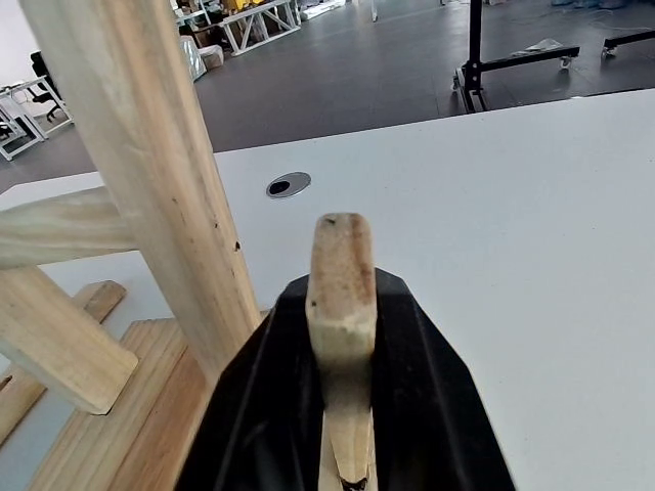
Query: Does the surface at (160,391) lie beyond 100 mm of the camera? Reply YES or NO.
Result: YES
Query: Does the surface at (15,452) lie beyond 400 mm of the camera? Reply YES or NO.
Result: NO
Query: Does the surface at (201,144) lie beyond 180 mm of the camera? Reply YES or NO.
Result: NO
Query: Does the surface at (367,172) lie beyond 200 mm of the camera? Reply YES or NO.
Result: YES
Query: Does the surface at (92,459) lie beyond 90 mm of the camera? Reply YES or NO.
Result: YES
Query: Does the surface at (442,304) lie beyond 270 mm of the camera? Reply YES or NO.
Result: NO
